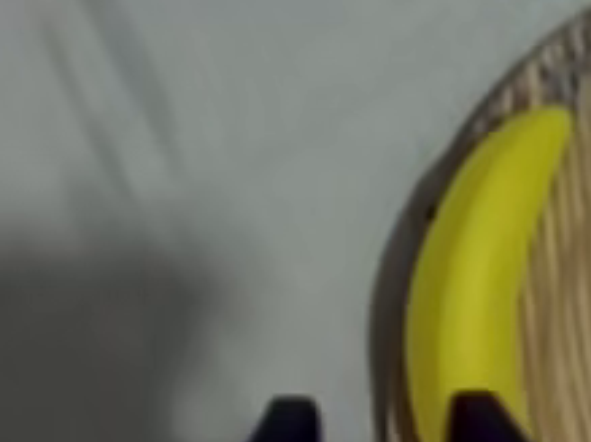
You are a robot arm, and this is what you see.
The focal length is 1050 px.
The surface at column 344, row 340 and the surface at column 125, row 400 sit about 8cm from each other.
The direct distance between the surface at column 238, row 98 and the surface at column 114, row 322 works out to 9cm.
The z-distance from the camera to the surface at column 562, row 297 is 36cm.
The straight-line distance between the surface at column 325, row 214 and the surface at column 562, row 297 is 9cm.
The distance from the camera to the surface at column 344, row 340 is 37cm.
